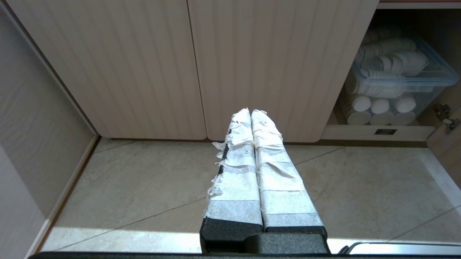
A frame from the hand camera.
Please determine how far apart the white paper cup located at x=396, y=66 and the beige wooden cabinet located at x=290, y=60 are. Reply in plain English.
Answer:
The Euclidean distance from the white paper cup located at x=396, y=66 to the beige wooden cabinet located at x=290, y=60 measures 0.445 m.
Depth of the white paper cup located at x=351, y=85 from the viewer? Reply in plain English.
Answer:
The white paper cup located at x=351, y=85 has a depth from the camera of 0.808 m.
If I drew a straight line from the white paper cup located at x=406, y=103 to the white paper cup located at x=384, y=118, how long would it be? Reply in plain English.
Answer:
The distance separating the white paper cup located at x=406, y=103 and the white paper cup located at x=384, y=118 is roughly 0.085 m.
